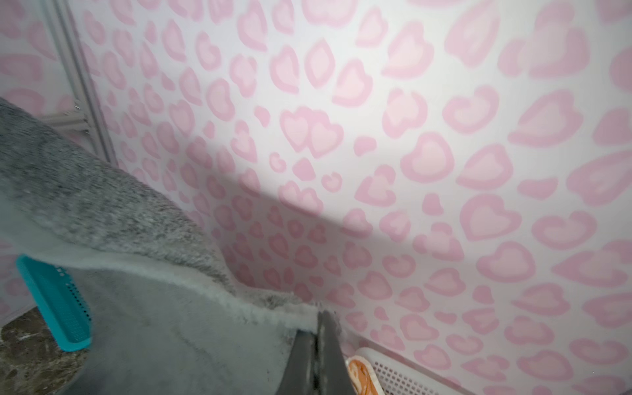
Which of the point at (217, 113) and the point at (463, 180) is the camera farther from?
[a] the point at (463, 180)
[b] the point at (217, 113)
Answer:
b
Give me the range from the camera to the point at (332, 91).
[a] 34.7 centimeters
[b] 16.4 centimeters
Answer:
a
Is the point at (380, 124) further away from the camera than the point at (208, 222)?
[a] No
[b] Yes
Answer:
a
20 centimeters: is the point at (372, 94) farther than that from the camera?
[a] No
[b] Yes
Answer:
b
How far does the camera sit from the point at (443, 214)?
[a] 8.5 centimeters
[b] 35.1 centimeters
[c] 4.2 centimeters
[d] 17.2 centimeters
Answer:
b
